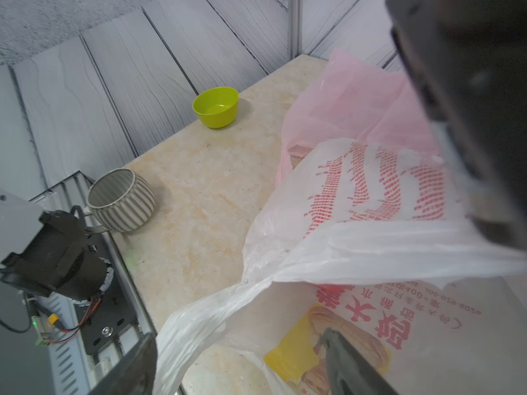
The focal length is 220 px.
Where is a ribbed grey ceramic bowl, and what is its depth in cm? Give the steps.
Pixel: (120, 201)
Edge pixels: (101, 176), (142, 225)
Size in the image = √((142 − 101)² + (225 − 176)²) = 64 px
Physical size ≈ 10.6 cm
Distance = focal length × physical size / size in the image = 220 × 10.6 / 64 = 36.4 cm
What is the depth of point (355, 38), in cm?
55.9
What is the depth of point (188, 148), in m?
0.507
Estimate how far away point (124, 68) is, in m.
0.461
